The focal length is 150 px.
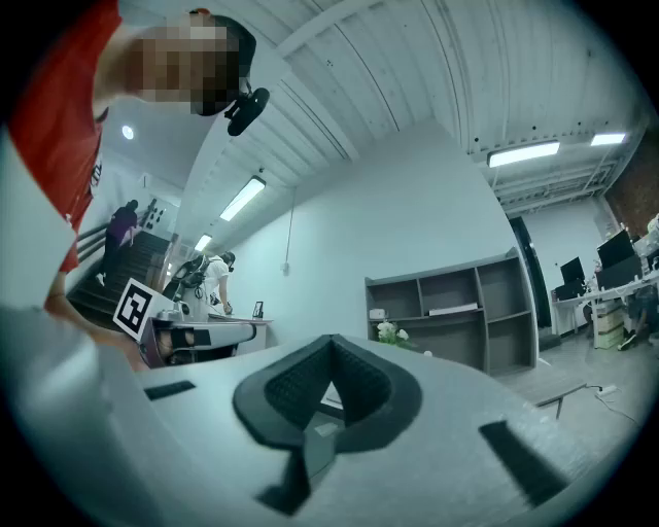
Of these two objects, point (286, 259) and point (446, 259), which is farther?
point (286, 259)

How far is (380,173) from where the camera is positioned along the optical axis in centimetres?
136.8

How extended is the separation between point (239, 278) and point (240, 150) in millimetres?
1972

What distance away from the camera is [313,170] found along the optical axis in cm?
202.3

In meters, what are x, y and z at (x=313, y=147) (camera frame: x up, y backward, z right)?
(1.386, -1.685, -0.221)

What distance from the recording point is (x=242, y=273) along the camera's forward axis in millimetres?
2400

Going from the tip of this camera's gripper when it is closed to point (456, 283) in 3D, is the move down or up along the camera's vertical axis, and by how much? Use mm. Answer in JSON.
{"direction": "down", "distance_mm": 89}

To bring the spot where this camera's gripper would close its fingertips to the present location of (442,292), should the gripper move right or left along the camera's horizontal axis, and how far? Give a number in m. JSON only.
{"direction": "right", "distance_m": 0.660}

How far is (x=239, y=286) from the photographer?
7.687 ft

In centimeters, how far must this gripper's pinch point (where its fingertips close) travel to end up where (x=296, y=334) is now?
146.2

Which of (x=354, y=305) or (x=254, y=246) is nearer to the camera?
(x=354, y=305)

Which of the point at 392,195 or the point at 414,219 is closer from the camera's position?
the point at 414,219

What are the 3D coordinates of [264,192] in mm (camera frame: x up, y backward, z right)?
(1112, -2377, -1126)

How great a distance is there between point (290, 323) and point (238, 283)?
153.5cm

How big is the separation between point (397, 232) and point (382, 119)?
4.379 feet

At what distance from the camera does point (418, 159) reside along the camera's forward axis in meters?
1.160

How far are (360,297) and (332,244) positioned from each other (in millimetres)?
576

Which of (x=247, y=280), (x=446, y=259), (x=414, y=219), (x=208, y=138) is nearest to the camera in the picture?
(x=446, y=259)

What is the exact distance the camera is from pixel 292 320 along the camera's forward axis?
1444 millimetres

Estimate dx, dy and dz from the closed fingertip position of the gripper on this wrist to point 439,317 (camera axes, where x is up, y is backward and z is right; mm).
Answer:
(-281, -649, 623)

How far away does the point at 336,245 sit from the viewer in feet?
4.647

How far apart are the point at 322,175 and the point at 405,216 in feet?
4.329

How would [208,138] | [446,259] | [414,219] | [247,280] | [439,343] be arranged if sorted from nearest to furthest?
[439,343], [446,259], [414,219], [208,138], [247,280]

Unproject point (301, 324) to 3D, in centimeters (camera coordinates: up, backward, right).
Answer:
(-61.2, -137.2, -28.1)

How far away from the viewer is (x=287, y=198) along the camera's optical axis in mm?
2264

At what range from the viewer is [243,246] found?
8.874ft

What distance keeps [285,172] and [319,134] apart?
75.6cm
